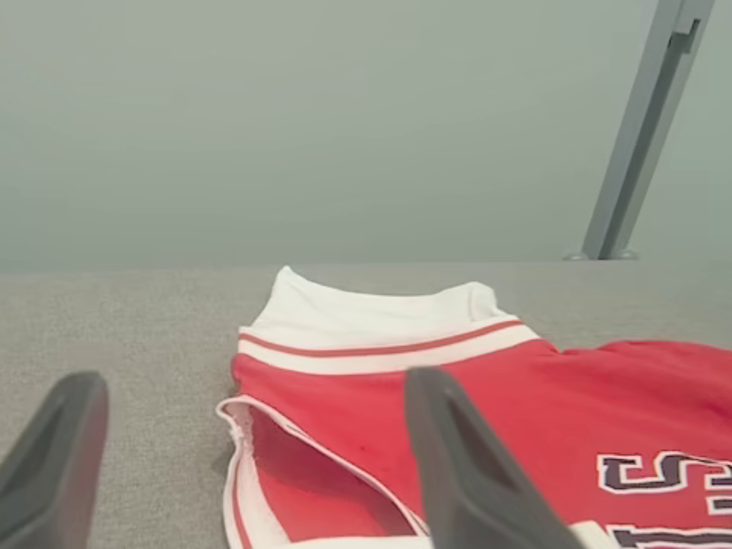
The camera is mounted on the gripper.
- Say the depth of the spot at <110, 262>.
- About 75.1 cm.
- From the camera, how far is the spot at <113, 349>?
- About 35.2 cm.
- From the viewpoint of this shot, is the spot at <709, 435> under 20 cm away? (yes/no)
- No.
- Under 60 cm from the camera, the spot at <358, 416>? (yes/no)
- Yes.
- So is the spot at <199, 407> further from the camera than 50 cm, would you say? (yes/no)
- No.
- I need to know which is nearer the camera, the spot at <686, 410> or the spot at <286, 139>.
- The spot at <686, 410>.
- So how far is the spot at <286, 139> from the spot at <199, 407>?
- About 47.9 cm.
